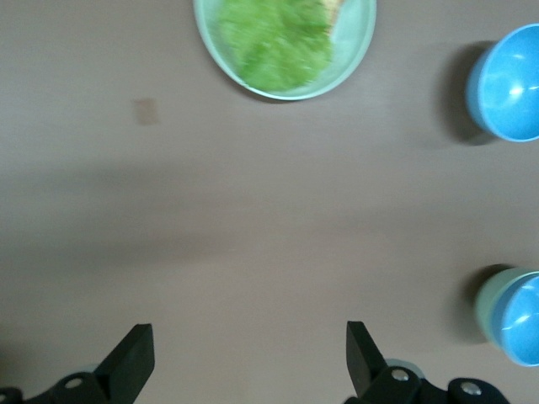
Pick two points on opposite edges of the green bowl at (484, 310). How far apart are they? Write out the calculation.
Actual size ≈ 10.5 cm
Edge pixels: (481, 329), (516, 268)
Size in the image = sqrt((516 - 481)^2 + (329 - 268)^2) = 70 px
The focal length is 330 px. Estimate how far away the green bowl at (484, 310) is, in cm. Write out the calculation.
Depth = focal length * actual size / size in the image = 330 * 10.5 / 70 = 49.5 cm
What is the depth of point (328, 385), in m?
0.51
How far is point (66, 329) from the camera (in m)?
0.43
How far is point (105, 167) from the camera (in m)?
0.39
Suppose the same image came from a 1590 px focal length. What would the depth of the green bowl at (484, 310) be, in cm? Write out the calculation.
Depth = focal length * actual size / size in the image = 1590 * 10.5 / 70 = 238.5 cm
